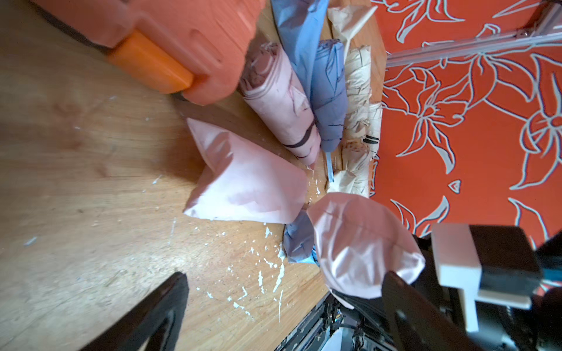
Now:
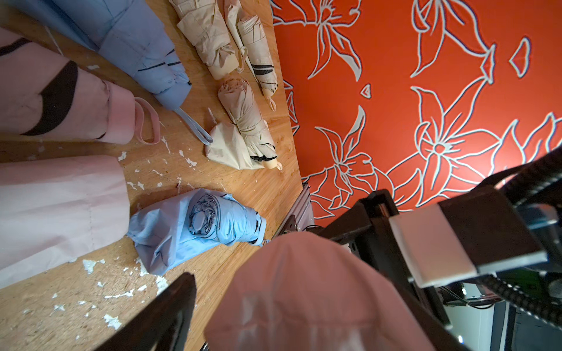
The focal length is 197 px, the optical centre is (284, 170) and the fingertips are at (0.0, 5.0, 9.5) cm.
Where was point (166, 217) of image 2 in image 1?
[312, 222]
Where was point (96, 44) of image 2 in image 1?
[314, 106]
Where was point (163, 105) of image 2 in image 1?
[322, 148]
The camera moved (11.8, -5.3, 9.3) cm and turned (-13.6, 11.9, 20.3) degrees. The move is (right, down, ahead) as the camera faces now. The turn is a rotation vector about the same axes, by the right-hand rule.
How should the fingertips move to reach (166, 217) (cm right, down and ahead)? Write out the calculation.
Same point in image 1: (312, 222)
Lens distortion: small
Without the rotation = (312, 222) rotated by (13.6, -11.9, -20.3) degrees = (279, 169)
Parallax in x = 279 - 166 = 113 px
Pixels from centre = 279 - 284 = -5 px
Depth = (focal length · move right - pixels from centre · move ahead) / parallax = (197 · 11.8 - (-5) · 9.3) / 113 = (2324.6 - (-46.5)) / 113 = 2371.1 / 113 = 21.0 cm
Right of the camera ≈ -12.6 cm
Down from the camera ≈ 4.7 cm
From the fingertips = (right, down, depth) - fingertips = (-12.6, 4.7, 21.0) - (0.0, 5.0, 9.5) = (-12.6, -0.3, 11.5) cm
Would closing now pinch that exact spot? no
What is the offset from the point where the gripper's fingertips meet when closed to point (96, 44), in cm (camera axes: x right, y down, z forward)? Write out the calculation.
Same point in image 1: (314, 106)
Lens distortion: small
Without the rotation = (314, 106) rotated by (13.6, -11.9, -20.3) degrees = (239, 50)
Parallax in x = 239 - 96 = 143 px
Pixels from centre = 239 - 284 = -45 px
Depth = (focal length · move right - pixels from centre · move ahead) / parallax = (197 · 11.8 - (-45) · 9.3) / 143 = (2324.6 - (-418.5)) / 143 = 2743.1 / 143 = 19.2 cm
Right of the camera ≈ -18.4 cm
Down from the camera ≈ -11.5 cm
From the fingertips = (right, down, depth) - fingertips = (-18.4, -11.5, 19.2) - (0.0, 5.0, 9.5) = (-18.4, -16.5, 9.7) cm
Would closing now pinch that exact spot? no
